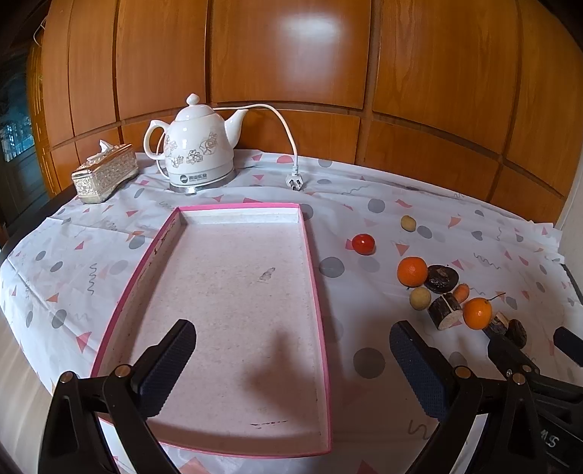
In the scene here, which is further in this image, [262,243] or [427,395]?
[262,243]

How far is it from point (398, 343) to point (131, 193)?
563mm

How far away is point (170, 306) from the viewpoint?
0.207 m

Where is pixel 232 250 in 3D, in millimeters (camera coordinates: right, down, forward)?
(-73, 16, 282)

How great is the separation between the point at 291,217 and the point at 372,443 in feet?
0.941

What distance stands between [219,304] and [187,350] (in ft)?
0.419

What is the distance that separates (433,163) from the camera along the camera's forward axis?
45.7 cm

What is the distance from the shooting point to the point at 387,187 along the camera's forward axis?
17.87 inches

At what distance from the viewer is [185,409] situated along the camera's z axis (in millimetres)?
127

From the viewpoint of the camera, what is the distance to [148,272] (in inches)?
9.03

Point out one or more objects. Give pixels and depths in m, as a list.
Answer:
- empty pink tray (243, 304): 0.217 m

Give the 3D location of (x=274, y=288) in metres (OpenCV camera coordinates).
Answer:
(-0.017, 0.053, 0.236)

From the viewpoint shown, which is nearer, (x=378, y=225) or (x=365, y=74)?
(x=378, y=225)

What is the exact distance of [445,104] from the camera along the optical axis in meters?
0.369

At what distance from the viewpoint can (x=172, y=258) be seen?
0.265m

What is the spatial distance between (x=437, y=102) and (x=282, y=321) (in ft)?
1.732

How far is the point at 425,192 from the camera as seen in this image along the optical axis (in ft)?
1.569

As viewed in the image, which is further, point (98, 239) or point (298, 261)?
point (98, 239)
